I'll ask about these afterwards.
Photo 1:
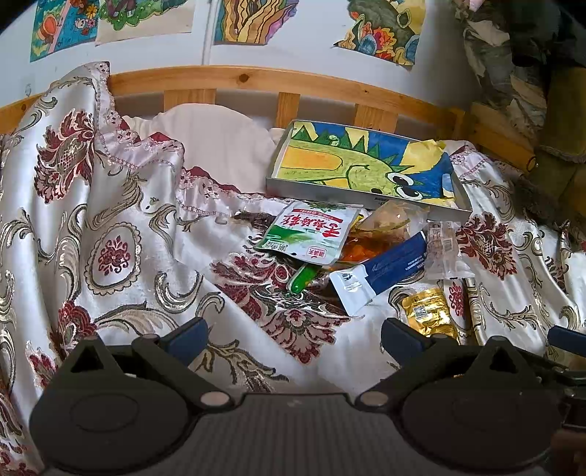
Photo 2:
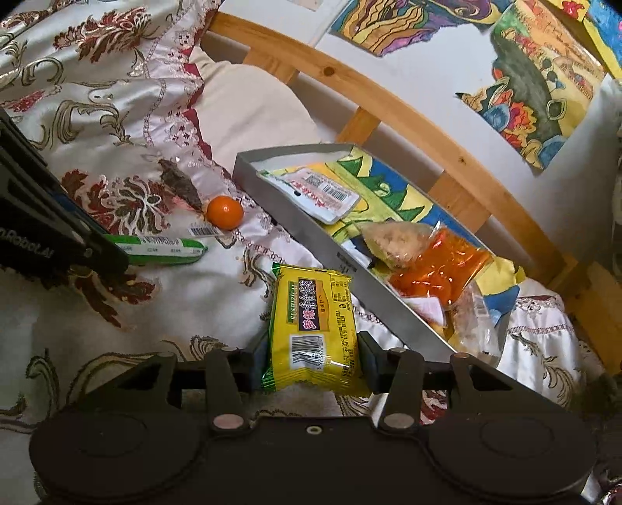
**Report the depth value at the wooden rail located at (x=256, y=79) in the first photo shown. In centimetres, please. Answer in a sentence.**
The range from the camera to the wooden rail located at (x=256, y=79) in the first photo shown is 49.4 centimetres.

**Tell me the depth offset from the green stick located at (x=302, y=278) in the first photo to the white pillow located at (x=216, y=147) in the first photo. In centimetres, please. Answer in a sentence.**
The range offset of the white pillow located at (x=216, y=147) in the first photo beyond the green stick located at (x=302, y=278) in the first photo is 18.0 centimetres.

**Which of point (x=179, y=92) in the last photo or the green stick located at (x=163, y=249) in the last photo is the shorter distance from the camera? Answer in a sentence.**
Of the two, point (x=179, y=92) in the last photo and the green stick located at (x=163, y=249) in the last photo, the one nearest the camera is the green stick located at (x=163, y=249) in the last photo.

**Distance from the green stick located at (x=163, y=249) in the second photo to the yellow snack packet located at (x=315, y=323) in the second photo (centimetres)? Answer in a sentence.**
Measured point to point, the yellow snack packet located at (x=315, y=323) in the second photo and the green stick located at (x=163, y=249) in the second photo are 11.3 centimetres apart.

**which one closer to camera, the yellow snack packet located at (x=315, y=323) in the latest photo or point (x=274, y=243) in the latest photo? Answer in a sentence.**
The nearer to the camera, of the yellow snack packet located at (x=315, y=323) in the latest photo and point (x=274, y=243) in the latest photo, is the yellow snack packet located at (x=315, y=323) in the latest photo.

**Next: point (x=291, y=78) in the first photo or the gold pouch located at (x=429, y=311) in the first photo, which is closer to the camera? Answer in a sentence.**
In the depth comparison of point (x=291, y=78) in the first photo and the gold pouch located at (x=429, y=311) in the first photo, the closer one is the gold pouch located at (x=429, y=311) in the first photo.

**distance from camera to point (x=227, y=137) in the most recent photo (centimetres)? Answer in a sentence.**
Measured from the camera, point (x=227, y=137) in the most recent photo is 37.5 centimetres away.

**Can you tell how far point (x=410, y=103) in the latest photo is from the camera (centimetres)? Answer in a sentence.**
Seen from the camera, point (x=410, y=103) in the latest photo lies at a depth of 47.8 centimetres.

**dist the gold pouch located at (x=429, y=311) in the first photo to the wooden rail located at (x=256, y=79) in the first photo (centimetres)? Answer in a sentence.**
The segment joining the gold pouch located at (x=429, y=311) in the first photo and the wooden rail located at (x=256, y=79) in the first photo has a length of 54.7 centimetres.

